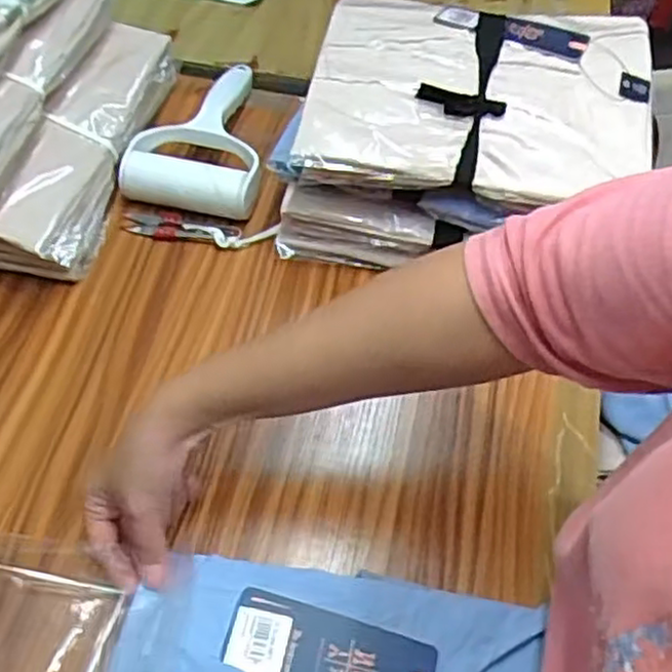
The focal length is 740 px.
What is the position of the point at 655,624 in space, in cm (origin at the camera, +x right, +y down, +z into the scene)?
(10.1, 9.2, 23.6)

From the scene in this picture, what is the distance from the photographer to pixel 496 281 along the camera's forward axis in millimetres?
361

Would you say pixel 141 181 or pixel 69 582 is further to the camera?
pixel 141 181

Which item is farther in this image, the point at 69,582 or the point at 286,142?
the point at 286,142

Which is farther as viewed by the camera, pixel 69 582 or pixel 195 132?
pixel 195 132

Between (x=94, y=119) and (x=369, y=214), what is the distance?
24.9 cm

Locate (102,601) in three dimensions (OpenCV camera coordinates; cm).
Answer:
(-13.7, 15.5, 42.8)

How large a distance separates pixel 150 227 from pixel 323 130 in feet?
0.608

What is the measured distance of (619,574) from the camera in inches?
10.01

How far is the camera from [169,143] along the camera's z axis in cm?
64.3

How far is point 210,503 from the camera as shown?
1.668ft

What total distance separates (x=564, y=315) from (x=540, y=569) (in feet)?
0.731

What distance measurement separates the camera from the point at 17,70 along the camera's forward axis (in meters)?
0.568

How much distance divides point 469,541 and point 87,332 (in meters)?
0.325

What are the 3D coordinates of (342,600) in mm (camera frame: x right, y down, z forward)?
(4, 158, 440)

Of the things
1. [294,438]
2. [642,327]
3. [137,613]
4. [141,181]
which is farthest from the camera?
[141,181]

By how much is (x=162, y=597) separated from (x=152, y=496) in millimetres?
63

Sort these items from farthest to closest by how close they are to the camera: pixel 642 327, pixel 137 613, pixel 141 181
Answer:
pixel 141 181, pixel 137 613, pixel 642 327

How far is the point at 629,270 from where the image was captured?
30.3 centimetres

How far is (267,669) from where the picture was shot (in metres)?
0.412

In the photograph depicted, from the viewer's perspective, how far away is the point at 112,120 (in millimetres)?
624

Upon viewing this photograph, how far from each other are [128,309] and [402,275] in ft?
0.945

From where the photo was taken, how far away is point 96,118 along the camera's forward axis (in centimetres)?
61.9
